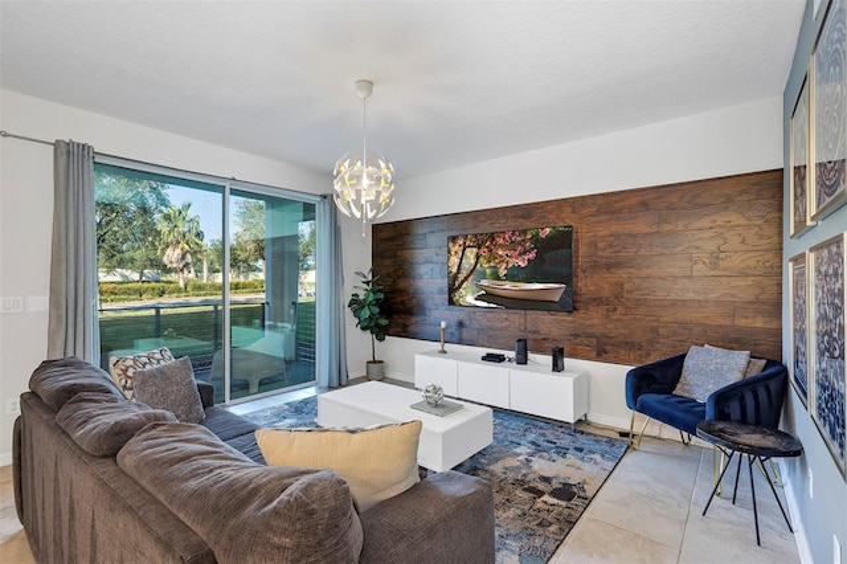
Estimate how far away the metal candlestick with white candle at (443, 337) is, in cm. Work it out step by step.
Edges: (442, 320), (442, 353)
Actual size ≈ 38.8 cm
Size in pixels = 353 − 320 = 33 px
Focal length ≈ 410 px
Depth = focal length × actual size ÷ size in pixels = 410 × 38.8 ÷ 33 = 482.1 cm
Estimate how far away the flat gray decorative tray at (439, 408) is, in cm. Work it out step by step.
Edges: (410, 407), (463, 407)
Actual size ≈ 37.1 cm
Size in pixels = 463 − 410 = 53 px
Depth = focal length × actual size ÷ size in pixels = 410 × 37.1 ÷ 53 = 287.0 cm
